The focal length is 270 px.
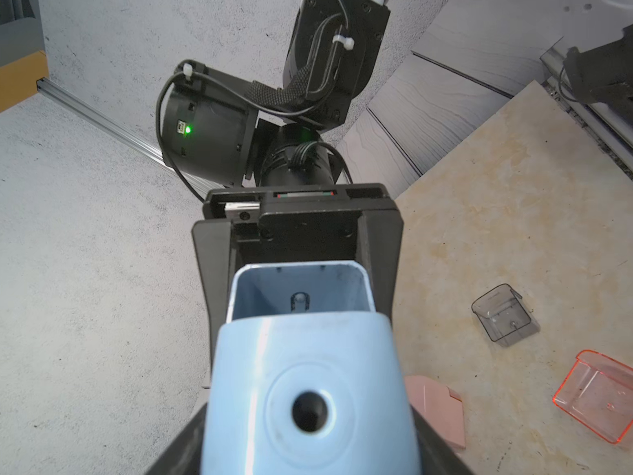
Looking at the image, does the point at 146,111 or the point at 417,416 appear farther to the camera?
the point at 146,111

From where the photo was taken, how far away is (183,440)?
2.40 inches

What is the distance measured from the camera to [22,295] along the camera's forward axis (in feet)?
1.59

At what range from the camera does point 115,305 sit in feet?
1.85

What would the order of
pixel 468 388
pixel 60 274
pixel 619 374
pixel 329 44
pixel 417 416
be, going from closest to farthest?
pixel 417 416
pixel 329 44
pixel 619 374
pixel 468 388
pixel 60 274

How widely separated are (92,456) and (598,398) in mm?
721

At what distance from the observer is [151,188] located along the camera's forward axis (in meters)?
0.73

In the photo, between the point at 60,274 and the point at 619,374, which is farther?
the point at 60,274

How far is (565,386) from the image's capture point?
0.29 m

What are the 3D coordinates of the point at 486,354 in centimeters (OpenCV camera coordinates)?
(22.1, 14.4, 36.8)

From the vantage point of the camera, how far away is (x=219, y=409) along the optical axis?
6.1cm

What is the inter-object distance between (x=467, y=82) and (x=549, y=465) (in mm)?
600

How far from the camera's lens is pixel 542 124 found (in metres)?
0.49

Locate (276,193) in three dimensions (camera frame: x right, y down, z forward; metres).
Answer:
(-0.021, -0.021, 0.143)

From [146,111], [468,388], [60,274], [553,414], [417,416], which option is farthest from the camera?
[146,111]

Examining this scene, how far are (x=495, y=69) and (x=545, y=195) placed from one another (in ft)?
0.96

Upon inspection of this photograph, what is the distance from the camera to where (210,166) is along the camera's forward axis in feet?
0.63

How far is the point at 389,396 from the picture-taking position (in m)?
0.07

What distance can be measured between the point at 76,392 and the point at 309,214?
2.039 feet

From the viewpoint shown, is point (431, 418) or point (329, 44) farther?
point (431, 418)

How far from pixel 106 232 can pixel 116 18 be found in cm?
43.5

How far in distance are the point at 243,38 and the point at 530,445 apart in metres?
0.76

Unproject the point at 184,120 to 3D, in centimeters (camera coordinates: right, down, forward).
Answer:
(-8.8, -7.3, 18.2)
